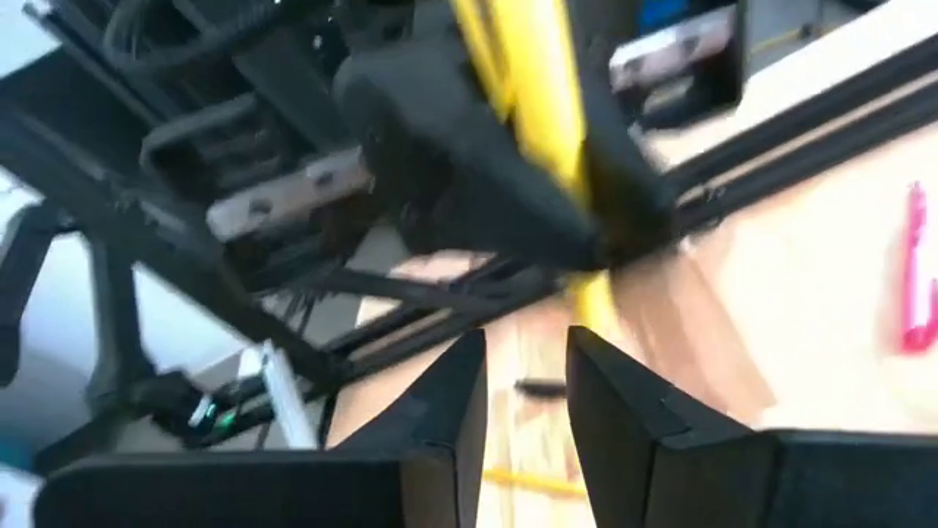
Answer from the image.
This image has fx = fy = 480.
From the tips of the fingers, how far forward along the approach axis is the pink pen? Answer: About 15.5 centimeters along the axis.
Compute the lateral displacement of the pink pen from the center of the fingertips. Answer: Approximately 24.4 centimeters to the right.
